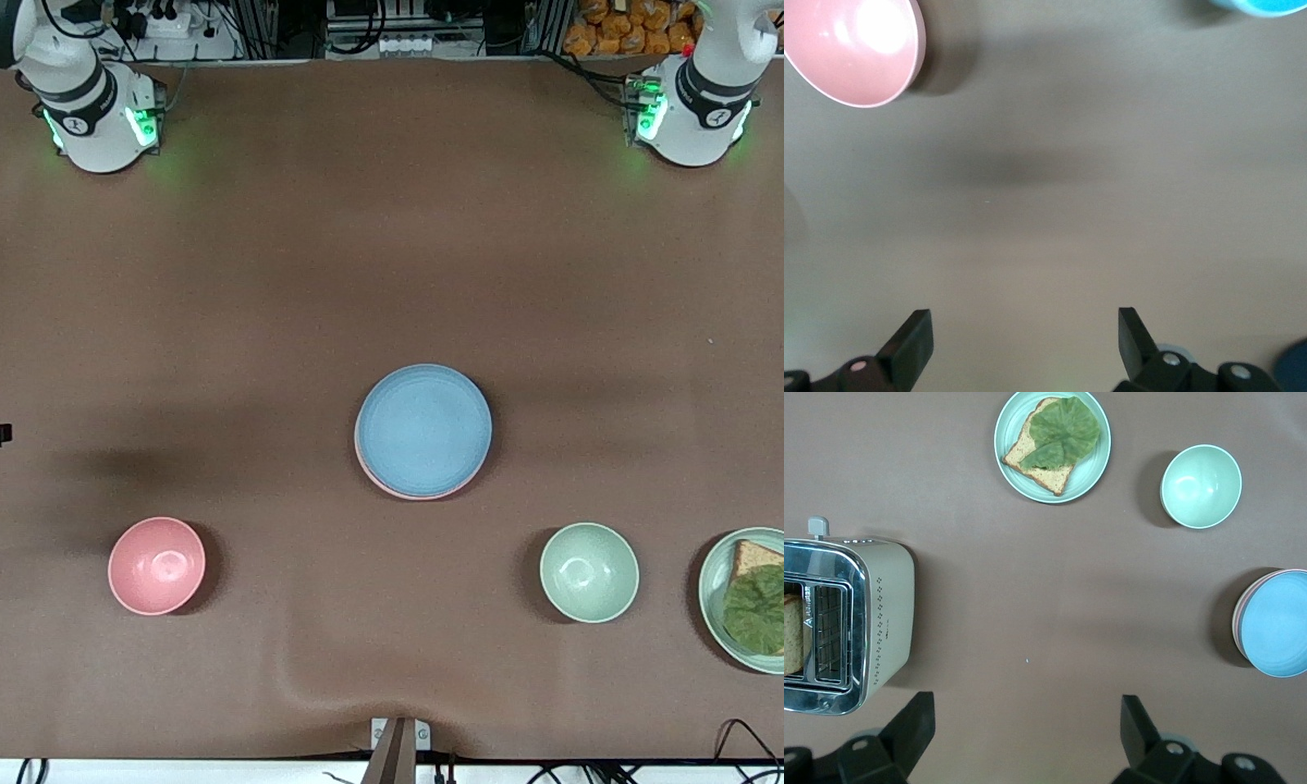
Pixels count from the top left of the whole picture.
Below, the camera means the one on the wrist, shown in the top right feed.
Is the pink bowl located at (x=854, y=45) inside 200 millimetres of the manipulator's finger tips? No.
